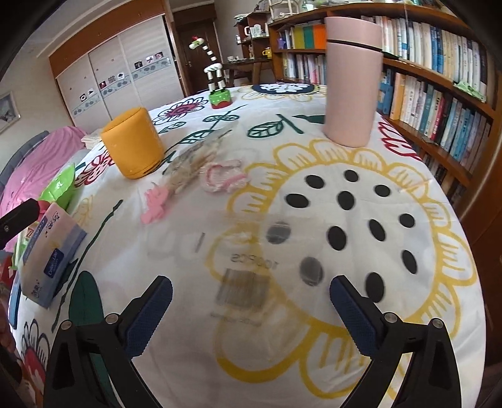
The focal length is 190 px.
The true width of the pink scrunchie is 47 mm.
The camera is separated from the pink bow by 168 mm.
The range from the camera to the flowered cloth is 101 mm.
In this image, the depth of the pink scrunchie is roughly 184 mm.
